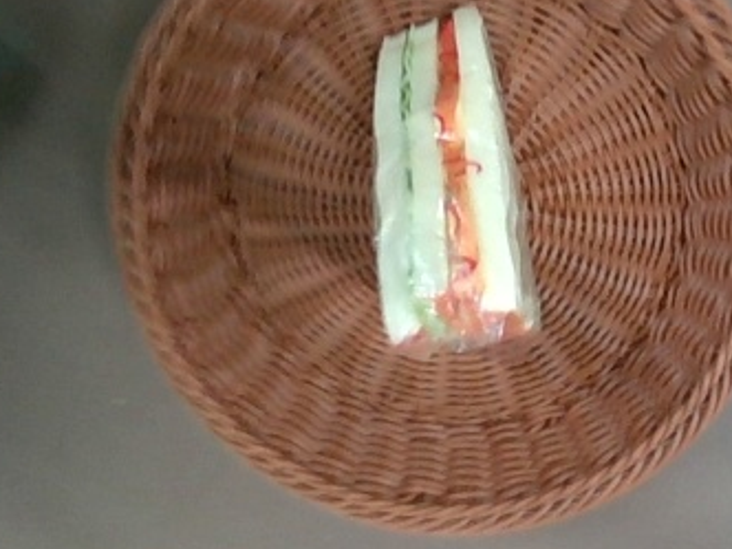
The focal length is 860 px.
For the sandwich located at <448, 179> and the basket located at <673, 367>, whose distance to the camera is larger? It would be the basket.
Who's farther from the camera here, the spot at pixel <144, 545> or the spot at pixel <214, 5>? I think the spot at pixel <144, 545>.
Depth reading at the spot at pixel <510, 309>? I'd estimate 300 millimeters.
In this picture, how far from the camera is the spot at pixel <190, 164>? It's about 408 millimeters away.
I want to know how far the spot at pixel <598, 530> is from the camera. It's 445 millimeters away.
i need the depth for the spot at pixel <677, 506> I'd estimate 434 millimeters.
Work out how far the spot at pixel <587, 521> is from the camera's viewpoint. The camera is 445 millimeters from the spot at pixel <587, 521>.
